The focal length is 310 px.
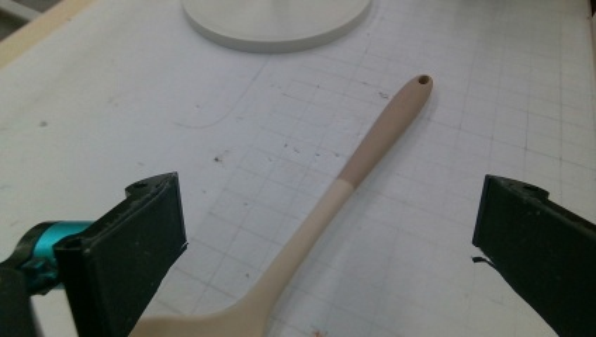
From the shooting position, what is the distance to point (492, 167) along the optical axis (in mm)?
218

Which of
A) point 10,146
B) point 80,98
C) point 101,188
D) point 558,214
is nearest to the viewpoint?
point 558,214

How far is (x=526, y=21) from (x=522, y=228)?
32.9 cm

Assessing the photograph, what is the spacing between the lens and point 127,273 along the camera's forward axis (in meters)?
0.06

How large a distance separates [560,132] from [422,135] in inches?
4.19

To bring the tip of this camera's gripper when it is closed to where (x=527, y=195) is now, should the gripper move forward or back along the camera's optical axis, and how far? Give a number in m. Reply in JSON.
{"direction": "back", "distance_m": 0.035}

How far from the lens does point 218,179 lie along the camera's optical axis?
219 millimetres

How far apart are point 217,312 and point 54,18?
0.36 meters

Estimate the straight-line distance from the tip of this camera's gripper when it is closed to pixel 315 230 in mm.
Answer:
89

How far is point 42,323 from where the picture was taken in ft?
0.56

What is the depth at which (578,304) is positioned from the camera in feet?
0.21

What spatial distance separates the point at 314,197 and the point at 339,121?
7.0cm

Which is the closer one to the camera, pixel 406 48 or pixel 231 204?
pixel 231 204

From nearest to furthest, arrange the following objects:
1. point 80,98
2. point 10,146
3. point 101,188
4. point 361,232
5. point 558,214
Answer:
1. point 558,214
2. point 361,232
3. point 101,188
4. point 10,146
5. point 80,98

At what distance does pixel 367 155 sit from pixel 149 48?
0.24 metres

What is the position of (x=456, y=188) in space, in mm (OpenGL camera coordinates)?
(109, -14, -211)

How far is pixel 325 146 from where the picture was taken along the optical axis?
9.10 inches

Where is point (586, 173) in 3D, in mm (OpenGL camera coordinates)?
(205, -3, -215)

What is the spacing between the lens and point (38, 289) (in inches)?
2.54

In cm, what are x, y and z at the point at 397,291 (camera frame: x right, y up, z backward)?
(5.7, -7.1, -17.7)

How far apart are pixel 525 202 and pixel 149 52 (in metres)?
0.32

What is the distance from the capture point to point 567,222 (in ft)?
0.22

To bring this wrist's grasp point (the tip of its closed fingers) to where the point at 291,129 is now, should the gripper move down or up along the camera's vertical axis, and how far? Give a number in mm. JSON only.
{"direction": "up", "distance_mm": 38}

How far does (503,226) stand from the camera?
8.5 centimetres

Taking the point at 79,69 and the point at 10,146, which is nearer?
the point at 10,146

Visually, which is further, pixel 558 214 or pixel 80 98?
pixel 80 98

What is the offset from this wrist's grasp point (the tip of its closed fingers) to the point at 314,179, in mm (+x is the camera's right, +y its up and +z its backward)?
(2, 0, -103)
